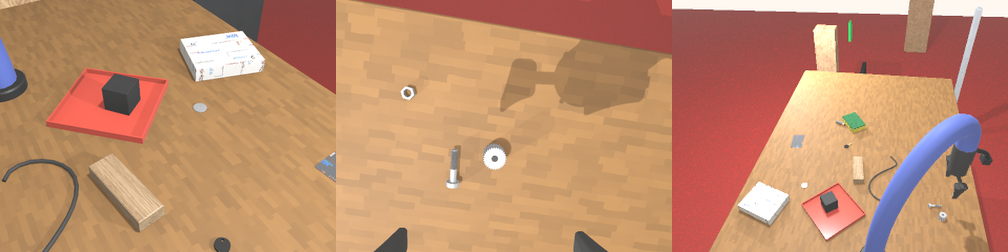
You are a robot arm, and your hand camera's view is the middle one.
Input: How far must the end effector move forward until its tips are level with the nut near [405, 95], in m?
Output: About 0.163 metres.
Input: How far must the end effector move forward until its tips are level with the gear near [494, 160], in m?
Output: About 0.150 metres.
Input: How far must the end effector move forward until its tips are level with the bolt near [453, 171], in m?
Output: About 0.155 metres.
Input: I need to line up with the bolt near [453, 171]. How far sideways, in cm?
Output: 3.3 centimetres to the left, roughly.
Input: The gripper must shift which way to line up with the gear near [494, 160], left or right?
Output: Right, that's it.
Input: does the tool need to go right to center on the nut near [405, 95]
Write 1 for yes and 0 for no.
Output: 0
